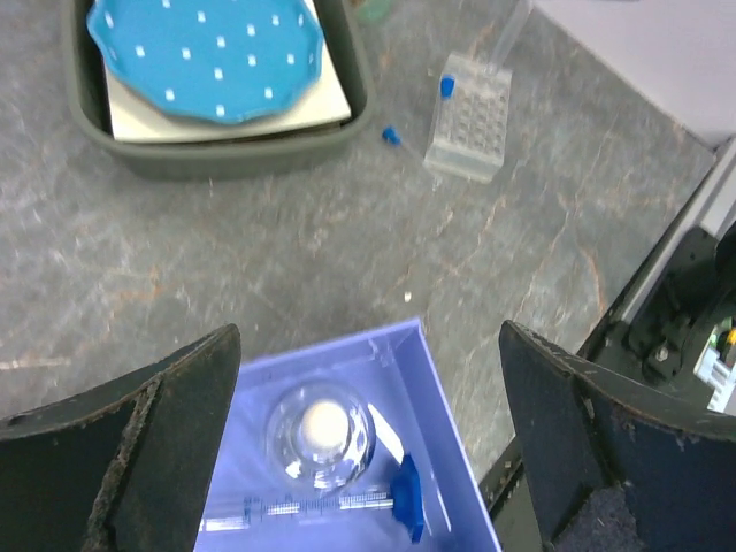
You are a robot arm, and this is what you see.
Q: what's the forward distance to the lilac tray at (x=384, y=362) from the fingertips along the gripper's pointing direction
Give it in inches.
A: 4.2
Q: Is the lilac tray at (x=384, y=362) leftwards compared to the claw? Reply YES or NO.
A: NO.
